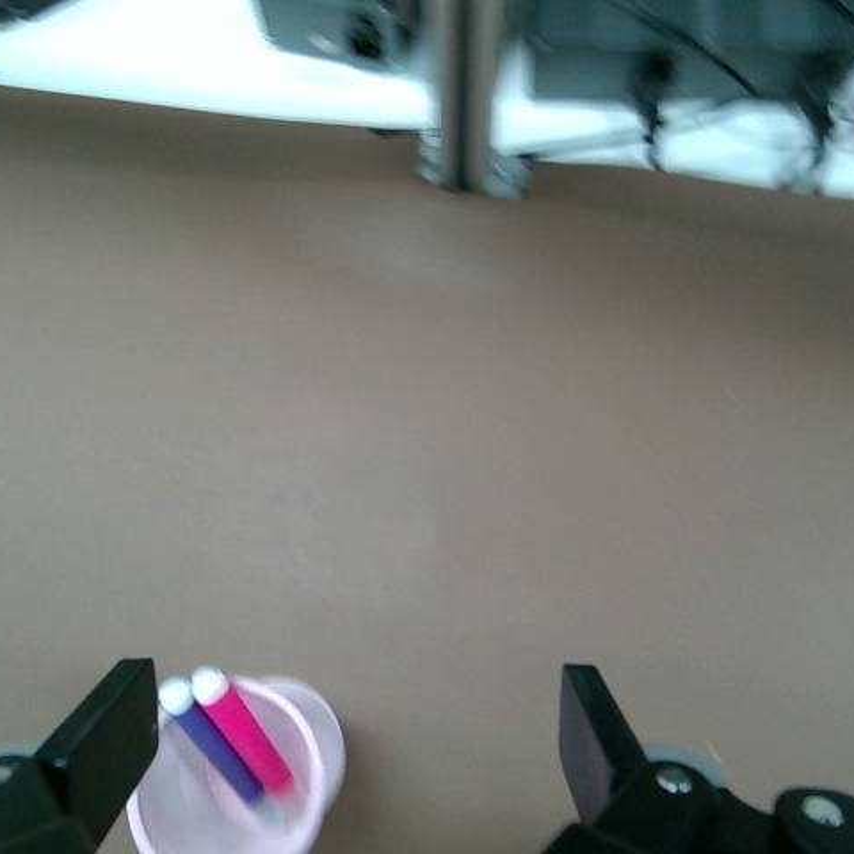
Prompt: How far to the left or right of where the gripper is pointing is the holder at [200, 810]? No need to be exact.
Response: Left: 0.09 m.

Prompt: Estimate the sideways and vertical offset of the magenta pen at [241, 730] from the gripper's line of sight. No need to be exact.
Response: Left: 0.06 m, down: 0.09 m.

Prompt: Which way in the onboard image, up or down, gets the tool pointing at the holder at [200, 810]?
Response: Down.

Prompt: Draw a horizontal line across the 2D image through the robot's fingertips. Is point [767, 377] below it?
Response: No.

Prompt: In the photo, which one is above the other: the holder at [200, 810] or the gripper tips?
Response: The gripper tips.

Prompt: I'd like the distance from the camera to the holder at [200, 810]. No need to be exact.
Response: About 0.32 m.

